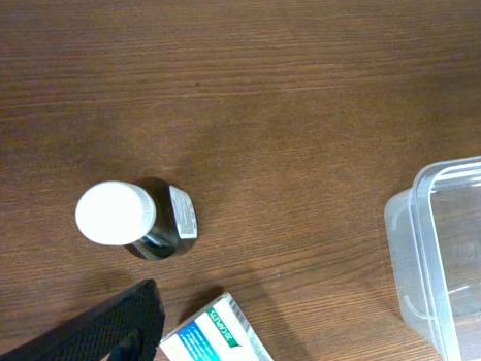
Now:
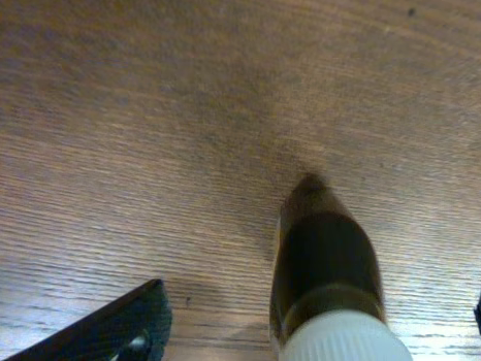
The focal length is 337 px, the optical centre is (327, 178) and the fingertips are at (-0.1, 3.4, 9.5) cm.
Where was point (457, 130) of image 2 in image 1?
[246, 134]
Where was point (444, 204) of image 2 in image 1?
[255, 177]
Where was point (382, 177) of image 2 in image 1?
[209, 173]
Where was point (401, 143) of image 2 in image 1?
[214, 151]
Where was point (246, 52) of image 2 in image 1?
[111, 130]
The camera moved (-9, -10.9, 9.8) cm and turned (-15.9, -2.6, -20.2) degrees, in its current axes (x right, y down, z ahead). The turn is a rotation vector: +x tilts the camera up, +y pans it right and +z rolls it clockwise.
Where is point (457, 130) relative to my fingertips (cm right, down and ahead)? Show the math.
Match in image 1: (246, 134)
Lens distortion: small
With the camera's turn undone = (246, 134) rotated by (15.9, 2.6, 20.2) degrees = (294, 10)
Shift in x = 294 − 457 = -163 px
Pixels from centre = 294 − 327 = -33 px
Depth = (focal length × move right − pixels from centre × move ahead) / shift = (337 × (-9) − (-33) × 9.8) / (-163) = (-3033 − (-323.4)) / (-163) = -2709.6 / (-163) = 16.6 cm
Right of the camera = (x − centre x) × depth / focal length = (457 − 327) × 16.6 / 337 = 6.4 cm
Down from the camera = (y − centre y) × depth / focal length = (130 − 178) × 16.6 / 337 = -2.4 cm
Offset = (right, down, depth) − fingertips = (6.4, -2.4, 16.6) − (-0.1, 3.4, 9.5) = (6.5, -5.8, 7.1) cm
Would closing now pinch that exact spot? no
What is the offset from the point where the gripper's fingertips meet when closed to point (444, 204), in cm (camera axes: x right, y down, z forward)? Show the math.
Match in image 1: (255, 177)
Lens distortion: small
With the camera's turn undone = (255, 177) rotated by (15.9, 2.6, 20.2) degrees = (289, 60)
Shift in x = 289 − 444 = -155 px
Pixels from centre = 289 − 327 = -38 px
Depth = (focal length × move right − pixels from centre × move ahead) / shift = (337 × (-9) − (-38) × 9.8) / (-155) = (-3033 − (-372.4)) / (-155) = -2660.6 / (-155) = 17.2 cm
Right of the camera = (x − centre x) × depth / focal length = (444 − 327) × 17.2 / 337 = 6.0 cm
Down from the camera = (y − centre y) × depth / focal length = (204 − 178) × 17.2 / 337 = 1.3 cm
Offset = (right, down, depth) − fingertips = (6.0, 1.3, 17.2) − (-0.1, 3.4, 9.5) = (6.1, -2.1, 7.7) cm
Would closing now pinch that exact spot? no
